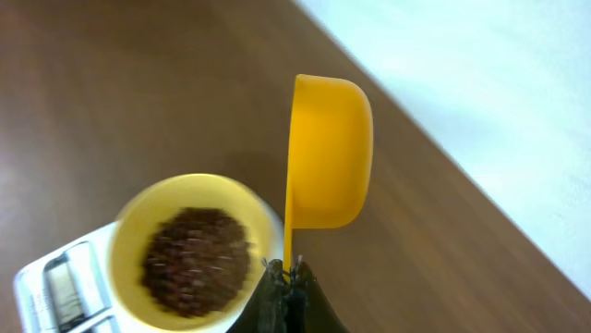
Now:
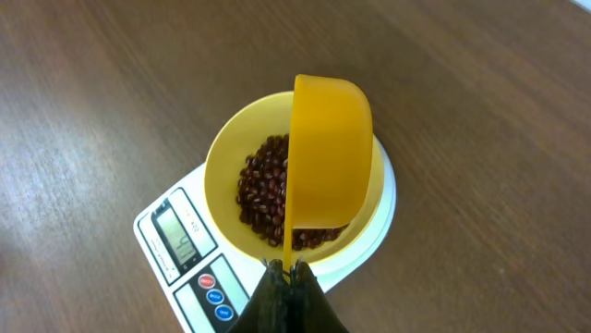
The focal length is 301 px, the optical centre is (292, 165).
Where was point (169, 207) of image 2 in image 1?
[64, 262]
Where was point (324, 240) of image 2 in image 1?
[212, 309]
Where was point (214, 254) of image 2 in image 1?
[102, 316]
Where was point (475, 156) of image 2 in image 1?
[356, 248]
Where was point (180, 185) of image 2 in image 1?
[86, 239]
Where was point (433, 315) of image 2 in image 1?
out of view
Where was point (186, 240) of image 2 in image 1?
[73, 298]
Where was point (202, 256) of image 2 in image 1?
[87, 317]
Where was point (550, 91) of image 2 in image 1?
[415, 203]
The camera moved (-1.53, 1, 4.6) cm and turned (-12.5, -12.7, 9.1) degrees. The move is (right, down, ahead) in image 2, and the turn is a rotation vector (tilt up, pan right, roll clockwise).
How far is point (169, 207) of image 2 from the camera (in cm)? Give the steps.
In image 1: (64, 262)
Lens distortion: small
With the camera's turn undone = (64, 262) rotated by (12.5, 12.7, -9.1) degrees = (173, 210)
Shift in x = 173 - 169 = 4 px, too small to triangulate
Depth by eye: about 27.2 cm
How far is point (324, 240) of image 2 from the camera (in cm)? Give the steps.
In image 1: (212, 309)
Lens distortion: small
With the camera's turn undone = (212, 309) rotated by (12.5, 12.7, -9.1) degrees = (300, 237)
Shift in x = 300 - 324 = -24 px
Pixels from centre = 300 - 292 = 8 px
Depth = (focal length * move right - pixels from centre * move ahead) / shift = (301 * (-1.53) - 8 * 4.6) / (-24) = (-460.53 - 36.8) / (-24) = -497.33 / (-24) = 20.7 cm
